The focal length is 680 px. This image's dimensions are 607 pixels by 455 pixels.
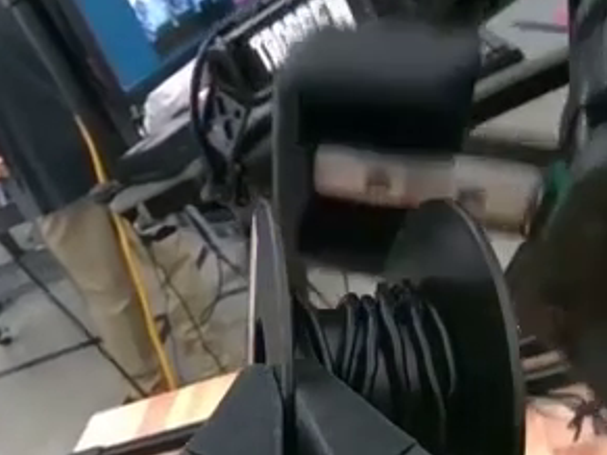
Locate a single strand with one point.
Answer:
(382, 355)

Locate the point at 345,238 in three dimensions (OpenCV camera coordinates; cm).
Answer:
(0.9, 0.3, 16.5)

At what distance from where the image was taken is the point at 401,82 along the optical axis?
0.137 meters

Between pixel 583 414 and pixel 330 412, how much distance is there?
0.581 m

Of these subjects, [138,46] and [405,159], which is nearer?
[405,159]

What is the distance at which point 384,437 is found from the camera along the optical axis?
0.247 feet

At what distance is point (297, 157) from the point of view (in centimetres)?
14.8

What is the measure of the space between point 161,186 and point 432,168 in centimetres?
92.9

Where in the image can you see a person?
(21, 122)

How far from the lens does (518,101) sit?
0.985 metres

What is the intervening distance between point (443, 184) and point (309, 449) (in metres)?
0.085

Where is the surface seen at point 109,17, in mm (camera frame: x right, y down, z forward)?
(-267, -286, 918)

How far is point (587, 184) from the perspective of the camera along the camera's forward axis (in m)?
0.127

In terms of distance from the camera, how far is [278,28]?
345 millimetres

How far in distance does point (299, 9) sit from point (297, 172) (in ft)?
0.604

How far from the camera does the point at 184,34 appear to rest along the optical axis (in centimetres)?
109.6

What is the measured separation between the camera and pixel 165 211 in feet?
3.545

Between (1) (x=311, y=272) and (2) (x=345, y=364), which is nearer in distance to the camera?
(2) (x=345, y=364)

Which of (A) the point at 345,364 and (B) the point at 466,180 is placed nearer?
(A) the point at 345,364
